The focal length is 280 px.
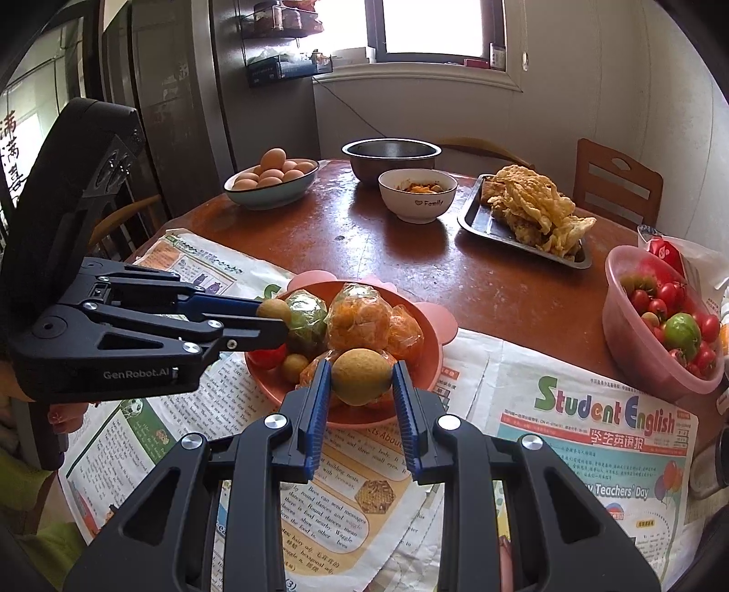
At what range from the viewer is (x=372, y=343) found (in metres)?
0.171

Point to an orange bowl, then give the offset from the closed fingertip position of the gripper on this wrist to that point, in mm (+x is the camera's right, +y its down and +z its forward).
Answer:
[428,364], offset (47, 9, 62)

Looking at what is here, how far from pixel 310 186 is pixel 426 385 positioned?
0.414 meters

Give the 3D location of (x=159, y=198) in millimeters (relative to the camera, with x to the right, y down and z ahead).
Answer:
(-831, -419, 873)

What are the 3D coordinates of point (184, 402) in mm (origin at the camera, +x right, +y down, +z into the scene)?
(-151, 87, 192)

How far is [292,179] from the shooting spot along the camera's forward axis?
0.440 m

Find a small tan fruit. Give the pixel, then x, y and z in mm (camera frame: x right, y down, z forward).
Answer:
[294,368], at (-48, 49, 195)

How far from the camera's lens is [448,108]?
896 millimetres

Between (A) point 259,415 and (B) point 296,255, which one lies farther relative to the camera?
(B) point 296,255

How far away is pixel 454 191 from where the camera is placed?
0.339 m

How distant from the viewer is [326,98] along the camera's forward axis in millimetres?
1007

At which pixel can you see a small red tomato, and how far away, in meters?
[267,358], 0.191 meters

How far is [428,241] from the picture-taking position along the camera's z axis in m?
0.348

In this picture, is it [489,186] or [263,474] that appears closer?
[263,474]

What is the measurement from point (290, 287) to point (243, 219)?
10.21 inches

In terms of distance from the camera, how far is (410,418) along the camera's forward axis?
0.083 m

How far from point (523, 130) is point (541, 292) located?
3.202ft

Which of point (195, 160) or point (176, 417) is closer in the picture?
point (176, 417)

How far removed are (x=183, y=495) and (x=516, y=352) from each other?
242mm

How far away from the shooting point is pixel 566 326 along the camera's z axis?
231mm
